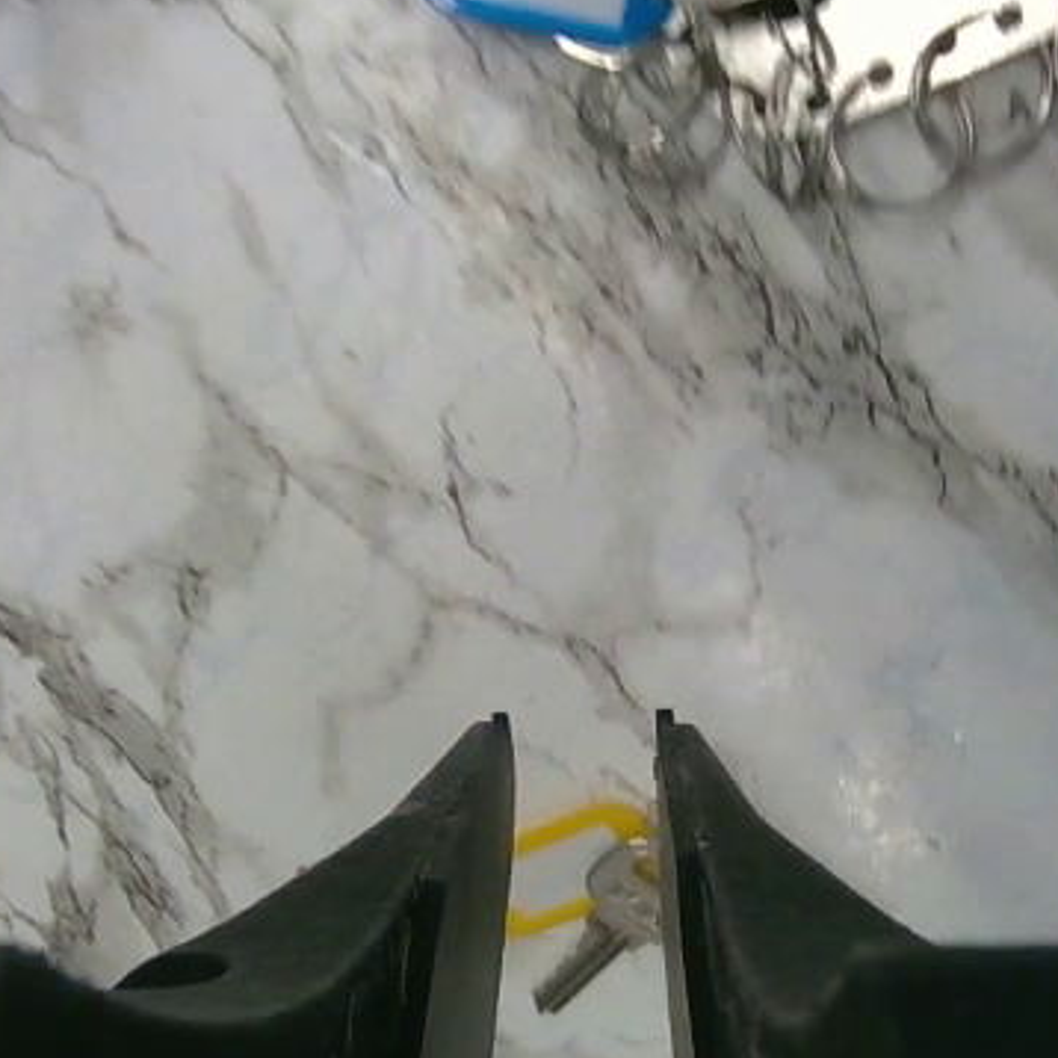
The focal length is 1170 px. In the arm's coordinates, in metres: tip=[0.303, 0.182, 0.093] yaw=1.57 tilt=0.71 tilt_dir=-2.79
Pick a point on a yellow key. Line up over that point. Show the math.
Yellow key: at (565, 843)
Spot straight below the gripper: (711, 620)
Gap right in the picture: about -0.031 m
Gap up in the picture: about -0.050 m
Picture right, in the arm's axes = (cos(yaw), sin(yaw)) = (cos(1.57), sin(1.57)) = (0.001, 1.000)
Picture up, in the arm's axes = (-sin(yaw), cos(yaw)) = (-1.000, 0.001)
Move = gap right * picture right + gap up * picture up = -0.031 * (0.001, 1.000) + (-0.050) * (-1.000, 0.001) = (0.050, -0.031) m
Goal = tip + move = (0.303, 0.182) + (0.050, -0.031) = (0.353, 0.151) m
Length of the move = sqrt(0.050^2 + (-0.031)^2) = 0.059 m
Lined up before moving (within 0.02 m)? 0.059 >= 0.02, so no
